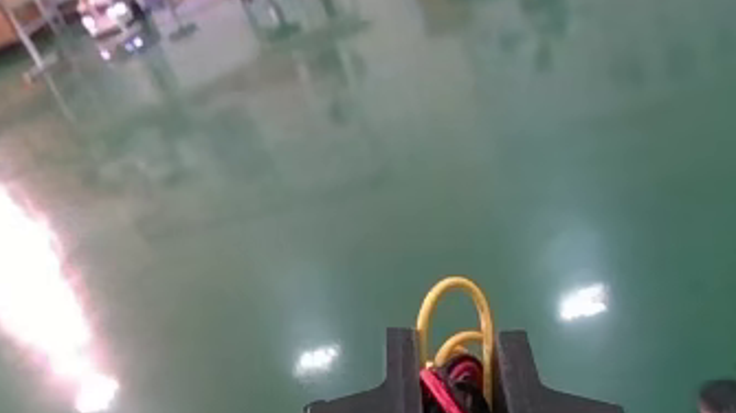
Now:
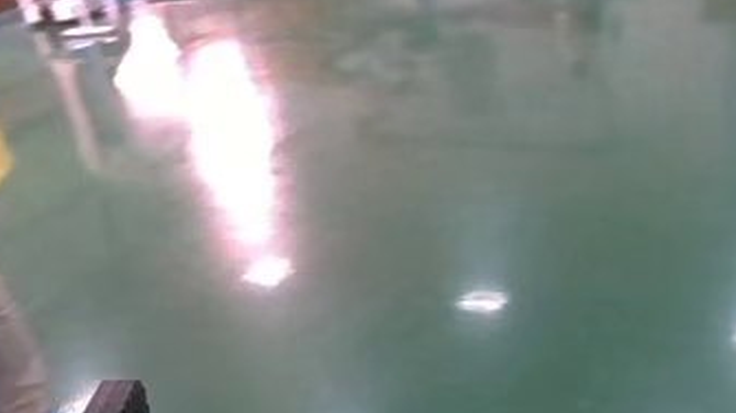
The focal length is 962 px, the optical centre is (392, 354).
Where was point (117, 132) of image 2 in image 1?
out of view
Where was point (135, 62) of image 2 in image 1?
out of view
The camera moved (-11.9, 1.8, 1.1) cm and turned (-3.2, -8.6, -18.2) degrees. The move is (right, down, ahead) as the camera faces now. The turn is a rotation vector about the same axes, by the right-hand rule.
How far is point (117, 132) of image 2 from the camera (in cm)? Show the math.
Same point in image 1: out of view, so can't triangulate
Depth by eye ≈ 400.3 cm
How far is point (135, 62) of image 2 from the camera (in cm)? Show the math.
Same point in image 1: out of view, so can't triangulate
Depth by eye ≈ 495.2 cm
